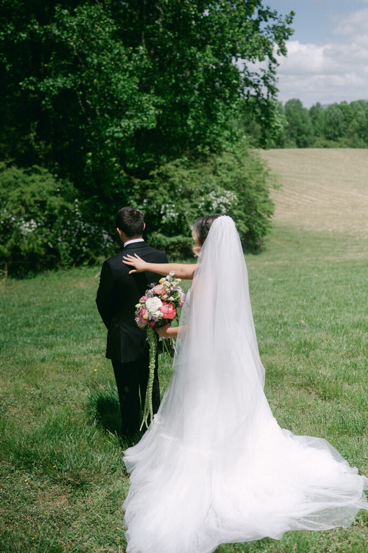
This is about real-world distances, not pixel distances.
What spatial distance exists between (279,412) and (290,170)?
53261 millimetres

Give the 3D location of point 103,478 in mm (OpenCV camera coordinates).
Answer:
(-746, 1865, 4117)

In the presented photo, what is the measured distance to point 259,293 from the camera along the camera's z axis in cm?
1202

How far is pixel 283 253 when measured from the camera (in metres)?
22.2

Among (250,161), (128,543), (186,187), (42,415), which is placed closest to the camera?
(128,543)

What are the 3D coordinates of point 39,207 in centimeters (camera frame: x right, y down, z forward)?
(-543, -259, 1675)

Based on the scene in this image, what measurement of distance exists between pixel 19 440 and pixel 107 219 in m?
15.4

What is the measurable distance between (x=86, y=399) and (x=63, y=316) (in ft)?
16.0

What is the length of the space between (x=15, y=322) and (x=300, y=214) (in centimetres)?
2998

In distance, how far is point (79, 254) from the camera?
18688 millimetres

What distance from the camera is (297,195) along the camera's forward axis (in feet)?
141

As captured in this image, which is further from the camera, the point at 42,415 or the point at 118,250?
the point at 118,250

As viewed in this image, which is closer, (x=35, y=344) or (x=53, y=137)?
(x=35, y=344)

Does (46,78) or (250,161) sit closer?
(46,78)

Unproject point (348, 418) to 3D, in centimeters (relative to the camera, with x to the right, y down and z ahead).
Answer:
(183, 158, 493)

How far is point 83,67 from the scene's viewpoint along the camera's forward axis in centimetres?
1582

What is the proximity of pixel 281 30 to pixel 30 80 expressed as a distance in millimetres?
10993

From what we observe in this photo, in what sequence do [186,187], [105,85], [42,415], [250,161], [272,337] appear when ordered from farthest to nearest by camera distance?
[250,161] > [186,187] > [105,85] > [272,337] > [42,415]

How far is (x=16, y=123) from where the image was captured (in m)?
17.6

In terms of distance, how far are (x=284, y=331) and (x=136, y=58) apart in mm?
11999

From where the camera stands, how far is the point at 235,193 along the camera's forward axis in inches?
812

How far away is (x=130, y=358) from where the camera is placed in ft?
13.9

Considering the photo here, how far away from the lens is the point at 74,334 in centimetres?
882
